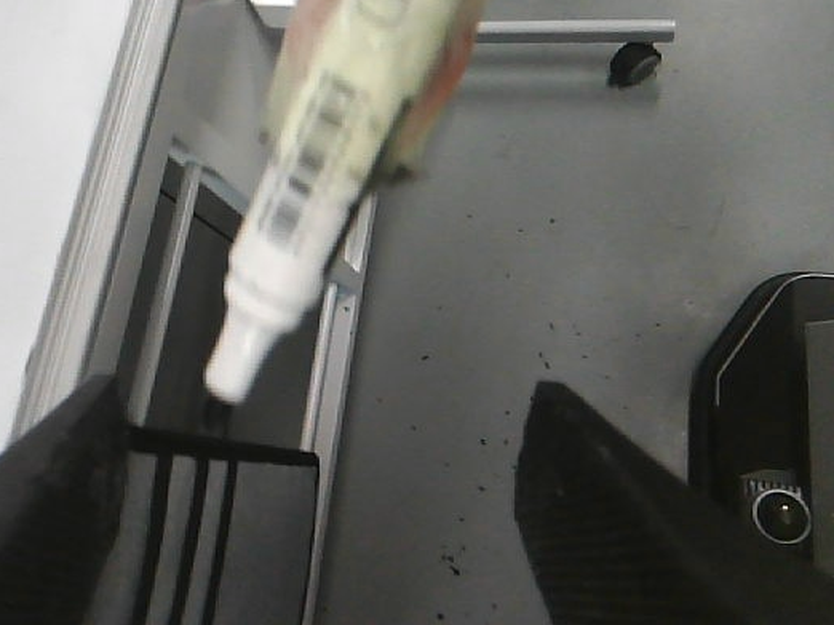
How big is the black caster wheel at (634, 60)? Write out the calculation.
Physical span ≈ 5.7 cm
Edge pixels: (634, 43), (634, 85)
Span in the image = 85 - 43 = 42 px
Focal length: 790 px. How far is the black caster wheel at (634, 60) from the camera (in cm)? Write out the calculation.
Depth = focal length × physical span / span in the image = 790 × 5.7 / 42 = 107.2 cm
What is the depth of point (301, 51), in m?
0.110
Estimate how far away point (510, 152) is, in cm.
112.6
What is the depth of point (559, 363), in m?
1.006
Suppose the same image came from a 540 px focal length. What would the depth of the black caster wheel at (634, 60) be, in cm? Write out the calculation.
Depth = focal length × physical span / span in the image = 540 × 5.7 / 42 = 73.3 cm
